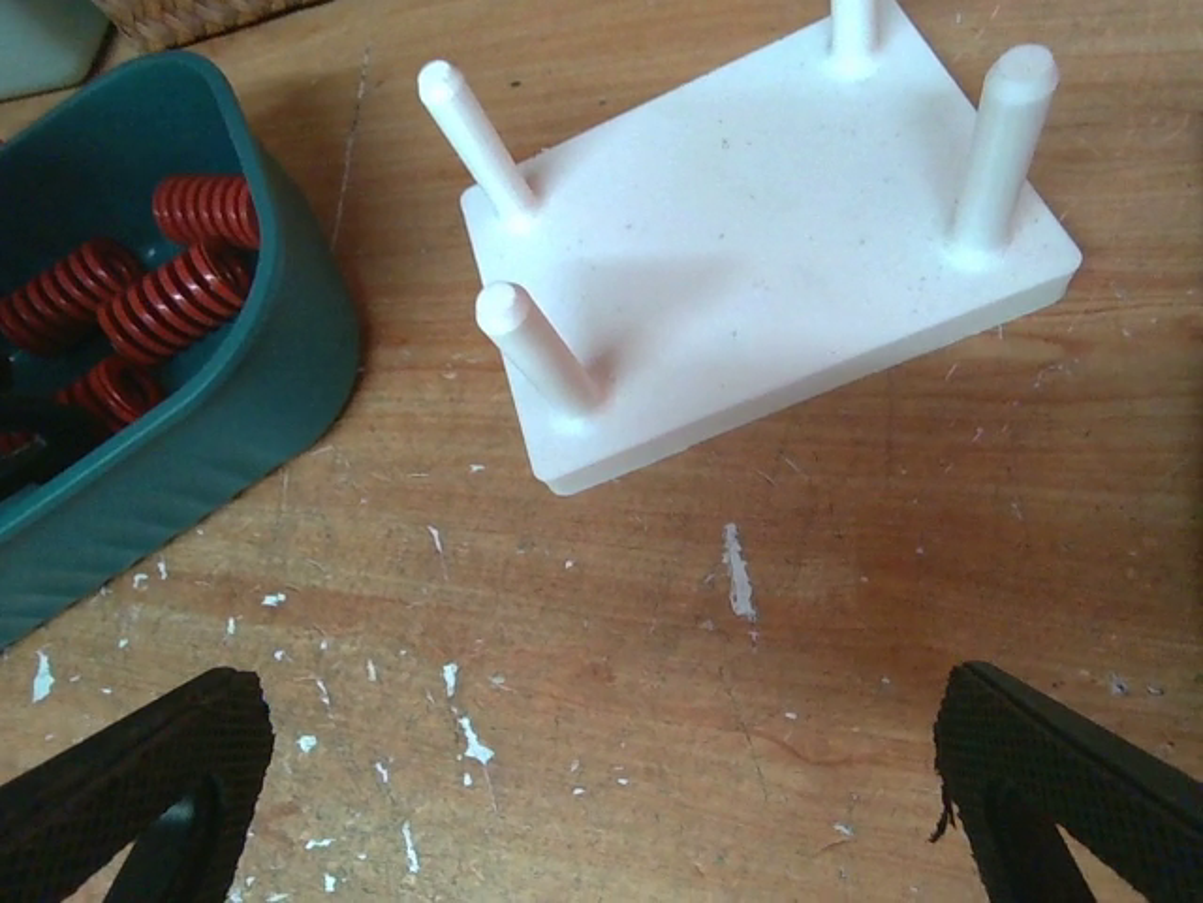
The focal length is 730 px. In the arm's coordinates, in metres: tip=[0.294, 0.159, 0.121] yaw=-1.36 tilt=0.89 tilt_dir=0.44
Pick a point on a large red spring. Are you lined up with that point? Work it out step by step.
Large red spring: pixel (47, 315)
Going straight down, the gripper lands at: (721, 726)
Error right in the picture ≈ -0.262 m
Error up in the picture ≈ 0.157 m
Picture right, in the arm's axes = (cos(yaw), sin(yaw)) = (cos(-1.36), sin(-1.36)) = (0.209, -0.978)
Picture up, in the arm's axes = (-sin(yaw), cos(yaw)) = (0.978, 0.209)
Move = error right × picture right + error up × picture up = -0.262 × (0.209, -0.978) + 0.157 × (0.978, 0.209) = (0.099, 0.289) m
Goal = tip + move = (0.294, 0.159) + (0.099, 0.289) = (0.393, 0.448) m
Length of the move = √(0.099² + 0.289²) = 0.305 m
Lined up (within 0.02 m)? 0.305 ≥ 0.02, so no
